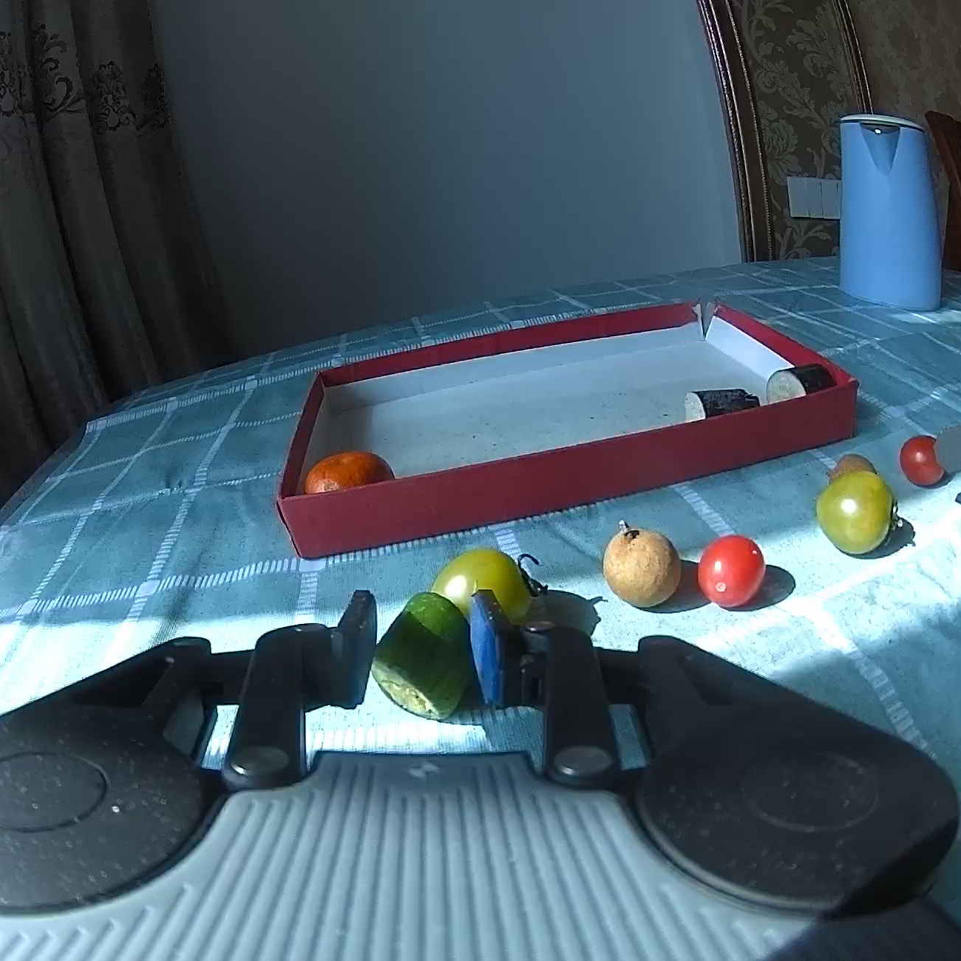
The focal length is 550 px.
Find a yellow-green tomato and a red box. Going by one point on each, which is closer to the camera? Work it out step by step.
Yellow-green tomato: at (483, 568), depth ≈ 17.1 cm
Red box: at (619, 378), depth ≈ 36.3 cm
Compare the depths: 17.1 < 36.3
Closer: yellow-green tomato
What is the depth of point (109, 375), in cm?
88.9
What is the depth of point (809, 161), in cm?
80.4
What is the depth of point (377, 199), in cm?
111.6
